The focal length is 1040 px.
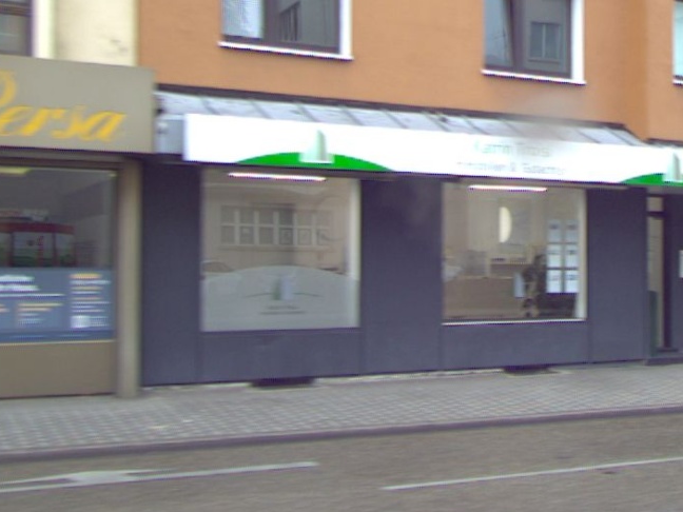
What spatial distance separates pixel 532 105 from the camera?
47.7ft

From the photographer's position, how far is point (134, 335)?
12.4 meters

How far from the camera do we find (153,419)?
34.5 ft

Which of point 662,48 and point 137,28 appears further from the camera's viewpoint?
point 662,48

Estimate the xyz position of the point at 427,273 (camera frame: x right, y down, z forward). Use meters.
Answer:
(1.17, 0.22, 13.93)

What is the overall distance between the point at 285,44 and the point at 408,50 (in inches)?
67.6

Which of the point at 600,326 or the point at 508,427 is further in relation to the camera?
the point at 600,326

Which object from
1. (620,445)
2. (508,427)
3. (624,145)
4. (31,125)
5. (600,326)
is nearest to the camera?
(620,445)

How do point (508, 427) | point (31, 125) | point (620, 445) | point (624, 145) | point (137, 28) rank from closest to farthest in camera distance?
point (620, 445)
point (508, 427)
point (31, 125)
point (137, 28)
point (624, 145)

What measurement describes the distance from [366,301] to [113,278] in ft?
10.6

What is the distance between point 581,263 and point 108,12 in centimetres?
732

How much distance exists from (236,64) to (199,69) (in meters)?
0.45

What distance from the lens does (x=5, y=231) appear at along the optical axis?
17.5 metres

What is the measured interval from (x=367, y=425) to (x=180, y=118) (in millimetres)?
3875

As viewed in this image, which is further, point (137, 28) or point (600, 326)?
point (600, 326)

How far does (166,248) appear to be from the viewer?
1260cm

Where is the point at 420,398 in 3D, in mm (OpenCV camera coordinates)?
(927, 1587, 11955)

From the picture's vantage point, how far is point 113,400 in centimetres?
1144

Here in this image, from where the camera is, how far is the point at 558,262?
699 inches

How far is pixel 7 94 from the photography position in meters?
11.1

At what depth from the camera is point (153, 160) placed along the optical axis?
493 inches

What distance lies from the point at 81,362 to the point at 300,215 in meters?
6.72

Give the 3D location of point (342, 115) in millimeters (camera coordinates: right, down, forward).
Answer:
(34, -1616, 12509)
